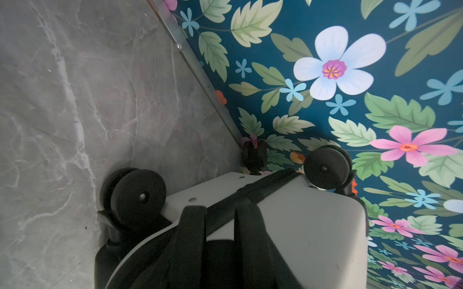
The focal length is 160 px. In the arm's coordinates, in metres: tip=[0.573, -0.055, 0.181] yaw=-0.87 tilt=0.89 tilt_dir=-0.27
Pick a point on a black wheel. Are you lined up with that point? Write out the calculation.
Black wheel: at (139, 193)
Spot straight below the gripper: (221, 239)
Gap right in the picture ≈ -0.002 m
Gap up in the picture ≈ 0.001 m
Picture right, in the arm's axes = (cos(yaw), sin(yaw)) = (cos(-0.87), sin(-0.87)) = (0.645, -0.764)
Picture up, in the arm's axes = (-sin(yaw), cos(yaw)) = (0.764, 0.645)
Move = gap right × picture right + gap up × picture up = -0.002 × (0.645, -0.764) + 0.001 × (0.764, 0.645) = (-0.001, 0.002) m
Target = tip + move = (0.573, -0.055) + (-0.001, 0.002) = (0.572, -0.053) m
Distance to move = √((-0.001)² + 0.002²) = 0.002 m
Lined up (within 0.02 m)? 0.002 < 0.02, so yes
